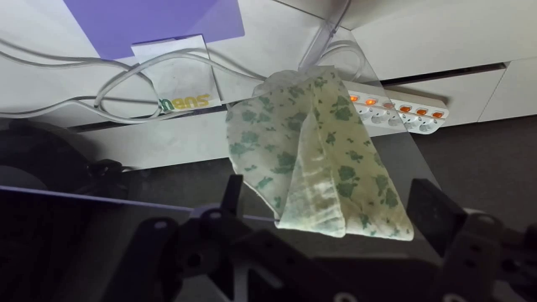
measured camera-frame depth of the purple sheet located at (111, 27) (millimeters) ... 503
